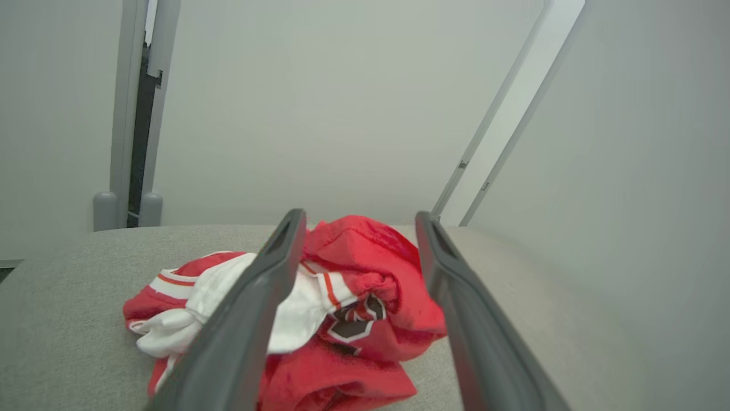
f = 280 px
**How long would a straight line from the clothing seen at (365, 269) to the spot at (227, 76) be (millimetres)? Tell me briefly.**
About 581 millimetres apart.

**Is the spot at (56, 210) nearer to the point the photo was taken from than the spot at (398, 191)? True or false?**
True.

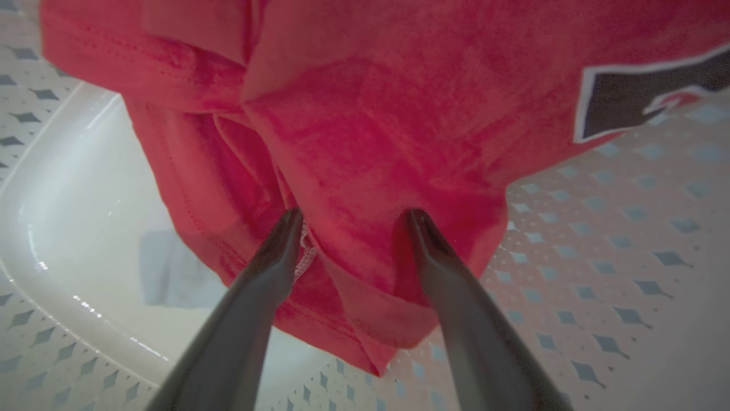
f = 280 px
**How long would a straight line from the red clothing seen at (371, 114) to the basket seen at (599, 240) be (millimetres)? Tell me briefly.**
About 99 millimetres apart.

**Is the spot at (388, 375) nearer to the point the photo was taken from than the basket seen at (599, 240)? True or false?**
False.

